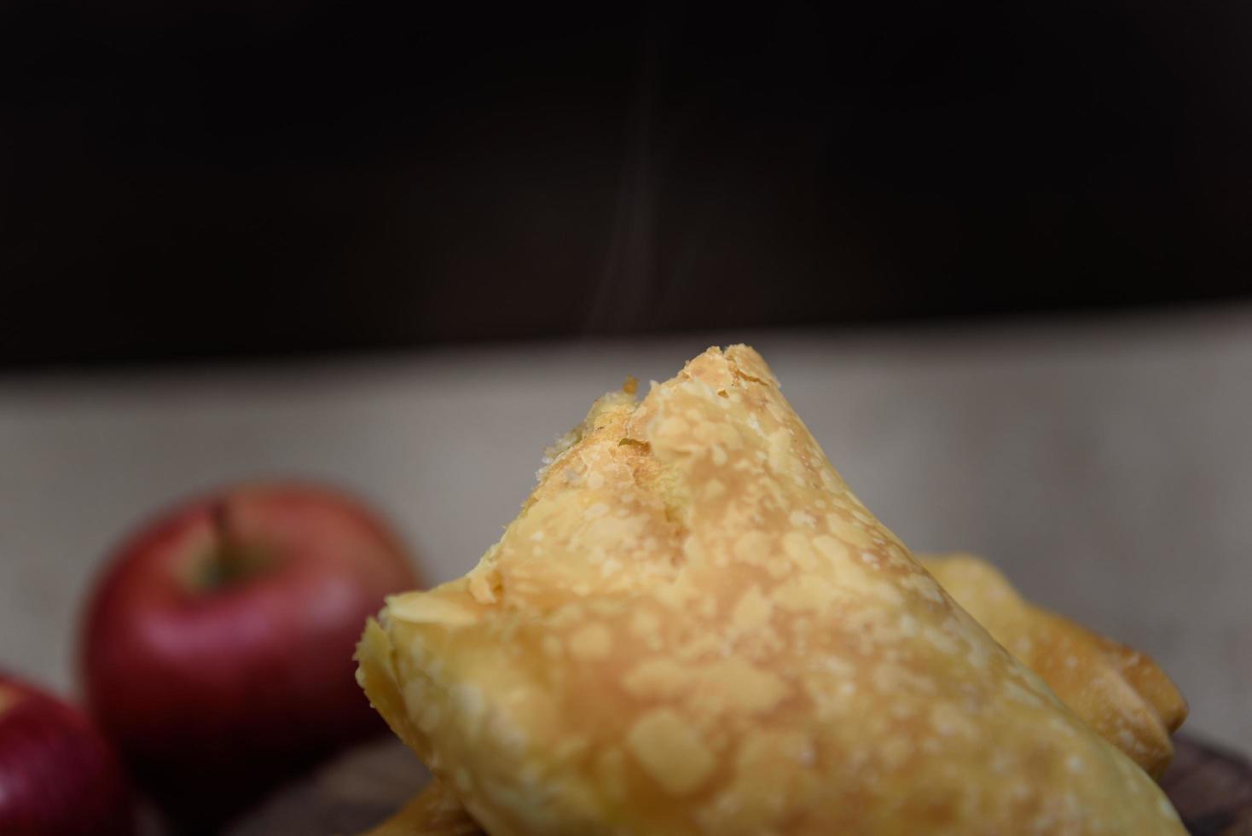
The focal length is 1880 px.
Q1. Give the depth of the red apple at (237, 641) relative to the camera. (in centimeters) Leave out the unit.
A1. 42.4

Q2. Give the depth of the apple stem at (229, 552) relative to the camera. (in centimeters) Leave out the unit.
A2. 44.5

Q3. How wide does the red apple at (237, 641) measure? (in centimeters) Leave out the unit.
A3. 8.1

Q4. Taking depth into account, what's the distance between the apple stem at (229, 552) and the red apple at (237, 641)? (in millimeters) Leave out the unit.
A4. 28

